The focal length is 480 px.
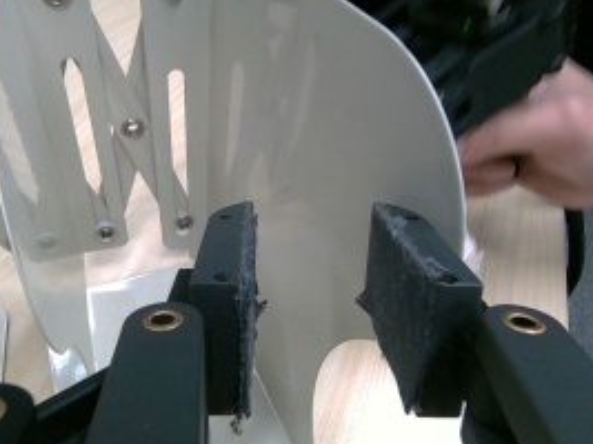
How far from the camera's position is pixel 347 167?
11.9 cm

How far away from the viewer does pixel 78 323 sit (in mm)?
223

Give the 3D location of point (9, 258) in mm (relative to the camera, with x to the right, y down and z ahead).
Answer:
(-154, 20, 251)

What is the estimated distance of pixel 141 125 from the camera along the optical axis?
0.624 ft

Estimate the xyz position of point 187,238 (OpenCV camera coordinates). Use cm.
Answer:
(-5.3, 0.8, 23.0)

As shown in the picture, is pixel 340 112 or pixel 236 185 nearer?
pixel 340 112

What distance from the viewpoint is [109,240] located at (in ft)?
0.691

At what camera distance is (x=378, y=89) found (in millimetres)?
98

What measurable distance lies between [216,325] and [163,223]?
155 mm

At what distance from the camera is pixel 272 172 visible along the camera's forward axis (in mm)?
166

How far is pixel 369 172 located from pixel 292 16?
0.046 metres

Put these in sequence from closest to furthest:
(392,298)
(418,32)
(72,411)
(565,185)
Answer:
(72,411)
(392,298)
(418,32)
(565,185)

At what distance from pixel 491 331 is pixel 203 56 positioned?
147 mm

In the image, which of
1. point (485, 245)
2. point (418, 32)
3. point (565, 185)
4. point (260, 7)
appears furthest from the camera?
point (485, 245)

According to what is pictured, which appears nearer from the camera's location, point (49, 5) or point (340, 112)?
point (340, 112)

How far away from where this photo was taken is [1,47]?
141 mm

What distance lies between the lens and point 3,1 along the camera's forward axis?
13.8 cm

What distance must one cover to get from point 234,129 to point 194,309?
11.9 cm

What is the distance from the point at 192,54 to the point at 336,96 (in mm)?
85

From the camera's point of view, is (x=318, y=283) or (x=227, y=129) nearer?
(x=318, y=283)

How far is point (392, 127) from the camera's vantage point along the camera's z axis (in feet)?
0.321

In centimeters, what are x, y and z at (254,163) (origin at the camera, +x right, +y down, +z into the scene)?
(-1.5, -2.1, 17.4)

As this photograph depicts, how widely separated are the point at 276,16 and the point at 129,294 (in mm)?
169
